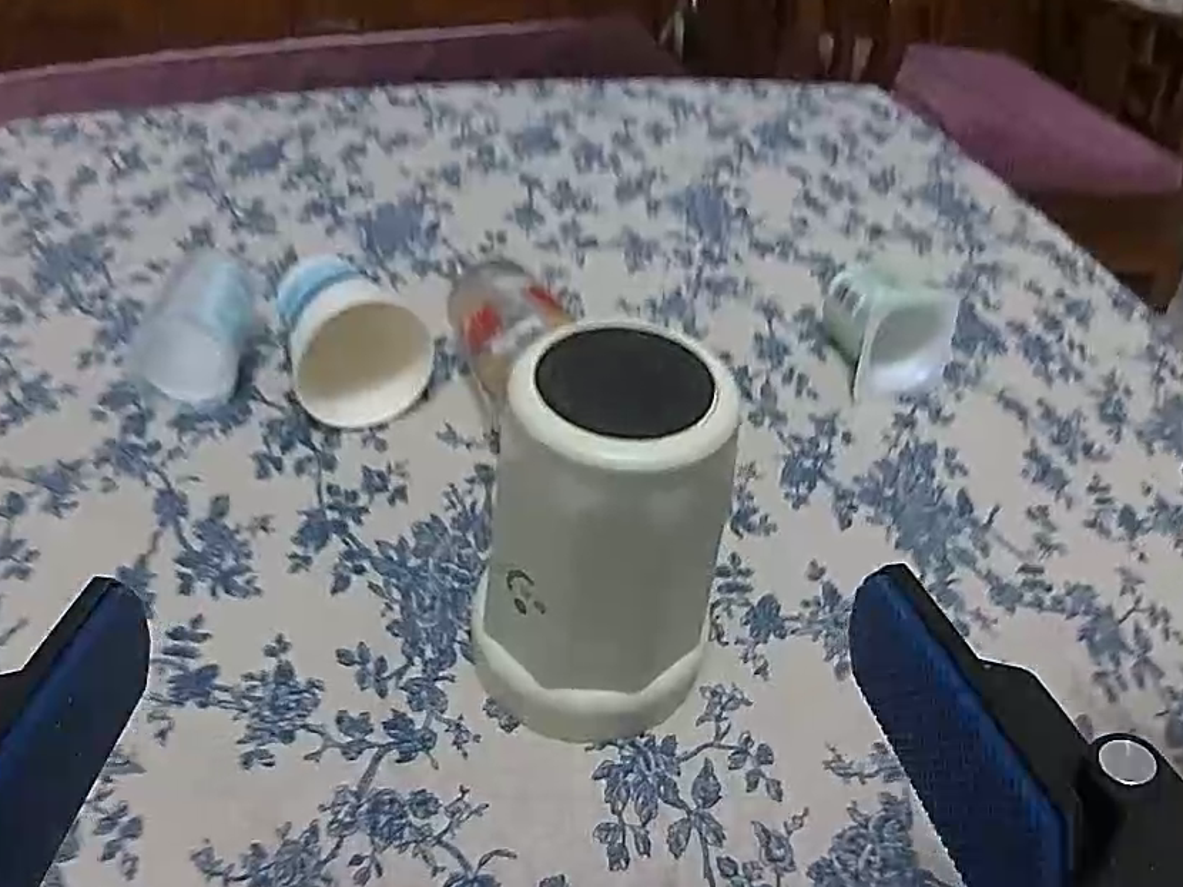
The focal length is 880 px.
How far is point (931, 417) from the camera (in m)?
0.450
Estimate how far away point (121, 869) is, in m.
0.240
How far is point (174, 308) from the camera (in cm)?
42.6
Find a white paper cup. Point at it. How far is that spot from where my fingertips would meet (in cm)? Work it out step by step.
Where the fingertips would meet: at (501, 560), depth: about 13.1 cm
White paper cup: at (357, 345), depth: about 42.2 cm
Forward = object depth - fingertip depth = 42.2 - 13.1 = 29.1 cm
Right of the fingertips: about -7.1 cm
Down from the fingertips: about -2.8 cm
Distance = sqrt(forward^2 + right^2 + down^2) = sqrt(29.1^2 + (-7.1)^2 + (-2.8)^2) = 30.1 cm
